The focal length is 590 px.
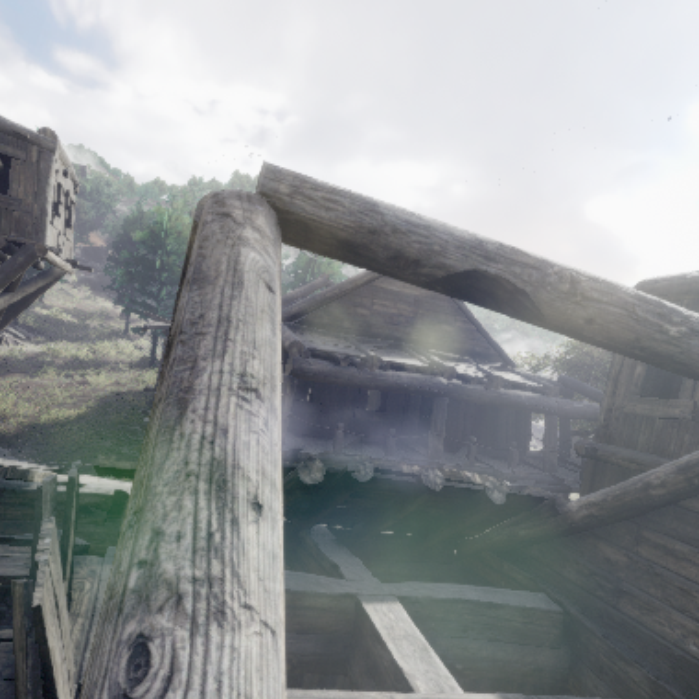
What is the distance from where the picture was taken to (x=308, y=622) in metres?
5.33

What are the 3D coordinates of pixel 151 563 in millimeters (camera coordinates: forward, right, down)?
(1369, -464, 506)

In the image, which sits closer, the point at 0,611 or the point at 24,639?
the point at 24,639

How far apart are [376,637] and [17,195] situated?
49.7 feet

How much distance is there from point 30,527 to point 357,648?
425cm

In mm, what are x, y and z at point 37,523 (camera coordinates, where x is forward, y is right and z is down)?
(3397, -1802, 1012)

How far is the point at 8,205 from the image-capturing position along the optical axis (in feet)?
50.5

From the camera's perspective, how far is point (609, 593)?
5946mm

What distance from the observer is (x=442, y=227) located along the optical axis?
3742 millimetres

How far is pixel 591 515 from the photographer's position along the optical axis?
20.7 feet

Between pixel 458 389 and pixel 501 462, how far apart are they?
3.28 metres

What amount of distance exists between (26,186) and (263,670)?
17152 mm

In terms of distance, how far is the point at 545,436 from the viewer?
1816 centimetres

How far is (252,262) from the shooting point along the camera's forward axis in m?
2.71

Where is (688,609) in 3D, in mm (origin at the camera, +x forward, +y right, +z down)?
(5081, 3040, 2335)

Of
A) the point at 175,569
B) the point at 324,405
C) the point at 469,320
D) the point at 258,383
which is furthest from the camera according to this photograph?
the point at 469,320

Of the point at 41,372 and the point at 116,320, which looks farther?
the point at 116,320

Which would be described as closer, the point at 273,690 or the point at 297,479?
the point at 273,690

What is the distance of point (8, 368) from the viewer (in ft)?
88.0

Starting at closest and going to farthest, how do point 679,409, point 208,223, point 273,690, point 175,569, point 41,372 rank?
point 273,690 → point 175,569 → point 208,223 → point 679,409 → point 41,372

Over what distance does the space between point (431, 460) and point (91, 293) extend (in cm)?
6868

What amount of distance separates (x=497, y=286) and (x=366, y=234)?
36.9 inches

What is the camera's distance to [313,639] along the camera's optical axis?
210 inches
